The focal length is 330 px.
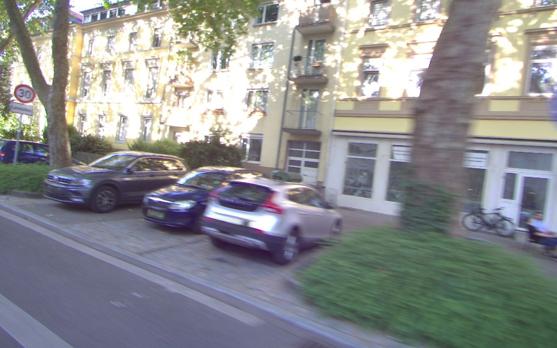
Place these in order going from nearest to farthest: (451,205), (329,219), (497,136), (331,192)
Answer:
(451,205)
(329,219)
(497,136)
(331,192)

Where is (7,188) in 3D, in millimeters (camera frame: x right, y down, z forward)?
(-7728, 407, 9391)

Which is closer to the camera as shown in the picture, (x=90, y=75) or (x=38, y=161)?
(x=38, y=161)

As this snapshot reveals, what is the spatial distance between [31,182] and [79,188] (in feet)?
9.25

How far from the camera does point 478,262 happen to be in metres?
4.32

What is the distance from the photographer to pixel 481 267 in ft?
14.3

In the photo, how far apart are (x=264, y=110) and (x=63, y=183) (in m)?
13.7

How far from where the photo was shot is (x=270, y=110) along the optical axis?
20.1 meters

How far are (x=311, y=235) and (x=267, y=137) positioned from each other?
45.2 ft

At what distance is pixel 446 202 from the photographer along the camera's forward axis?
505 cm

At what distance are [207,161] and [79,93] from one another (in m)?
21.6

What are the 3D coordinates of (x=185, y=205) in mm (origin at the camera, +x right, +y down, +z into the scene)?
(-2073, 683, 7353)

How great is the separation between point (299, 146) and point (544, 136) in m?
11.2

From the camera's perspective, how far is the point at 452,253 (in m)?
4.49

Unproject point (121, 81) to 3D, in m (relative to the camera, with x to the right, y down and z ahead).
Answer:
(-13.42, -7.57, 28.12)

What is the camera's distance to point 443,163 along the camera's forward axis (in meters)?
5.03

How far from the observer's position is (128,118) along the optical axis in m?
27.3

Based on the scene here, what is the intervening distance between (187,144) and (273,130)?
16.8 feet

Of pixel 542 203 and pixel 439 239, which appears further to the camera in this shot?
pixel 542 203

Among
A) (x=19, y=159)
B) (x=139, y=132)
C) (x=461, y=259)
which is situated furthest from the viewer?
(x=139, y=132)

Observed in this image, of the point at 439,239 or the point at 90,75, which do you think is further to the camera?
the point at 90,75

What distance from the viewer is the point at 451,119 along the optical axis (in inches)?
192

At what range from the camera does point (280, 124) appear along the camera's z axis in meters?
19.7
